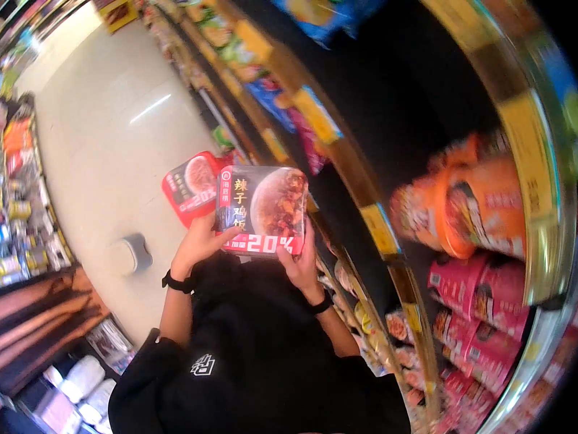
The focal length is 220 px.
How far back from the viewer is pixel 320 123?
0.297 m

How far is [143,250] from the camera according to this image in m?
1.216

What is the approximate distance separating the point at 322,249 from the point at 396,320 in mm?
384

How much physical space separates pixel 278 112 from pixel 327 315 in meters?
0.468

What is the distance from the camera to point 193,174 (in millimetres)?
734

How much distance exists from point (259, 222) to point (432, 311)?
408 millimetres

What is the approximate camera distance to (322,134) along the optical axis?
1.013ft

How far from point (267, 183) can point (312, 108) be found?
16.7cm

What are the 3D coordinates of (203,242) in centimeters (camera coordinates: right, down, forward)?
(-15.1, 4.7, 37.4)

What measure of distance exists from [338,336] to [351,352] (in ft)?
0.172

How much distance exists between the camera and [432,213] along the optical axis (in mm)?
215

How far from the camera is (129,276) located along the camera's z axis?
1132mm

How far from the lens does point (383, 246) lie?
0.334m

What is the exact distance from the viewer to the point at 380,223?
32.0 centimetres

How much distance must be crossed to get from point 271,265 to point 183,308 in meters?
0.239

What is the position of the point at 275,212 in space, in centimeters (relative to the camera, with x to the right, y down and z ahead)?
(-2.5, -0.9, 41.0)

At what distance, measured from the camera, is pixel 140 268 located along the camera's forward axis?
1176 millimetres

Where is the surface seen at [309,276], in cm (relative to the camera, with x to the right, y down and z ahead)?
(4.0, 11.3, 41.4)
